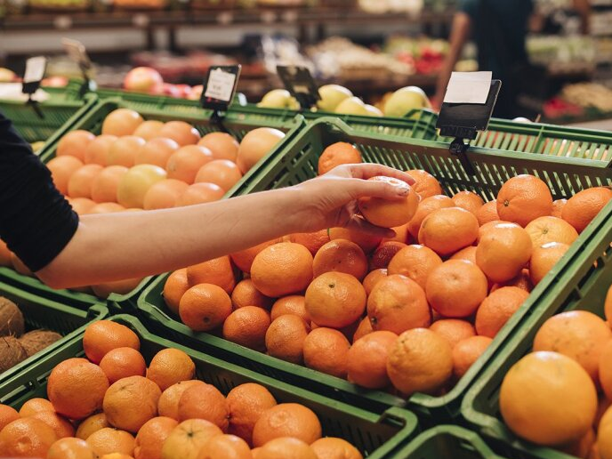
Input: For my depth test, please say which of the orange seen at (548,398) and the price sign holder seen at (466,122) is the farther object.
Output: price sign holder
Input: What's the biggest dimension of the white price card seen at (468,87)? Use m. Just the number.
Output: 0.07
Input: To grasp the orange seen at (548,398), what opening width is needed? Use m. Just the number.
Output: 0.09
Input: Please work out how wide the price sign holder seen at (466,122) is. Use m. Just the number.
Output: 0.07
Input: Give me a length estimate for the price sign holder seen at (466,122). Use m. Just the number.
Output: 0.11
